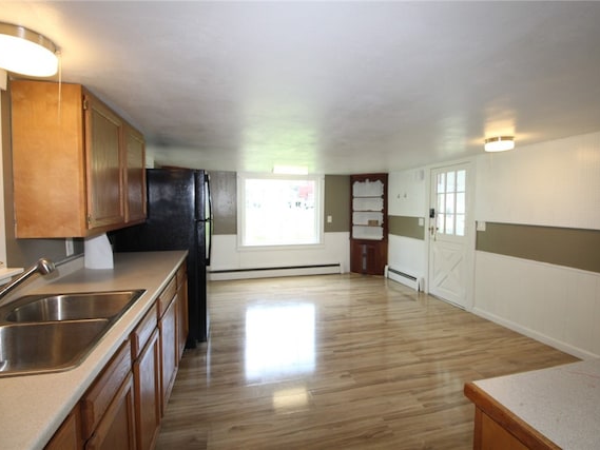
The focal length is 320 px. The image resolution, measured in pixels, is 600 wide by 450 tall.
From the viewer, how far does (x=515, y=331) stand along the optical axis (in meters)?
3.57

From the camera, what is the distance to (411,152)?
3.85 meters

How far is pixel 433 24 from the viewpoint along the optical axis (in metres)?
1.13

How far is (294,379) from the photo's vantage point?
2.64 metres

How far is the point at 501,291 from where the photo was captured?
3.78 m

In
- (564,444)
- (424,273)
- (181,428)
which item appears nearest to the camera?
(564,444)

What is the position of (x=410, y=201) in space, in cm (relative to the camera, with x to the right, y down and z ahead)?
(196, -41, 557)

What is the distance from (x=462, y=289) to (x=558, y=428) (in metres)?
4.04

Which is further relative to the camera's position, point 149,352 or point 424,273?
point 424,273

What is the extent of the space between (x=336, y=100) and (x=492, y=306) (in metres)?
3.42

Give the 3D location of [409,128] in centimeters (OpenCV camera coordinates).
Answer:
(92, -81, 263)

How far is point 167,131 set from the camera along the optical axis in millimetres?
2832

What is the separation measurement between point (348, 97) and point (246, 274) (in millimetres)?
4733

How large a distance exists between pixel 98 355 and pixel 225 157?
345cm

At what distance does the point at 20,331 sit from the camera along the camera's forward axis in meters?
1.38

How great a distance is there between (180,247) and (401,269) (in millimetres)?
4121

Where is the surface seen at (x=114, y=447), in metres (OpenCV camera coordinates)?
(-0.71, 0.85, 1.23)

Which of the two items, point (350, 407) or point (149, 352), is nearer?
point (149, 352)

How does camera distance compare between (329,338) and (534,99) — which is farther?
(329,338)

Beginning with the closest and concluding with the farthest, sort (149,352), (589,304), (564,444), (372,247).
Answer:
(564,444) < (149,352) < (589,304) < (372,247)

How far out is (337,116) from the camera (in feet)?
7.51

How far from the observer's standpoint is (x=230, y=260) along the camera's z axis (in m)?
6.03

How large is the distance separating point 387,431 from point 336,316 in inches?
81.9
